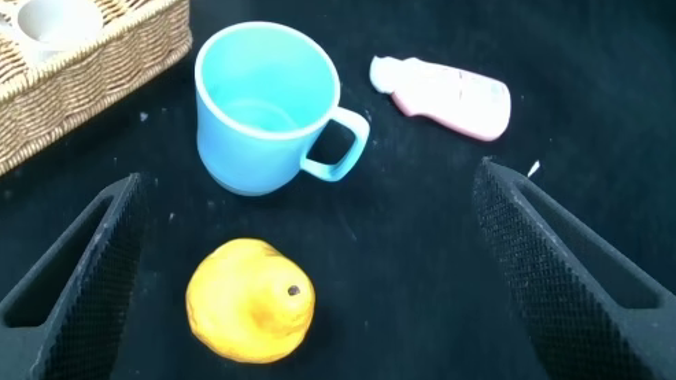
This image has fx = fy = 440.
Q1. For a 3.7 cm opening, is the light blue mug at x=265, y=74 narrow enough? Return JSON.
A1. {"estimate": false}

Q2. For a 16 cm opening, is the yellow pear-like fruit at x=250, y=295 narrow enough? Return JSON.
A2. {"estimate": true}

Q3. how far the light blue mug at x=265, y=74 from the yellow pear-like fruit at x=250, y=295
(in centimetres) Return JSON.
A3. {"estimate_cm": 14.6}

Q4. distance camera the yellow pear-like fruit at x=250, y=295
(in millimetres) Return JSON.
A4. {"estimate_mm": 221}

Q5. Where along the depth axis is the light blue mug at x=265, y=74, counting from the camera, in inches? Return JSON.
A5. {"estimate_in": 11.4}

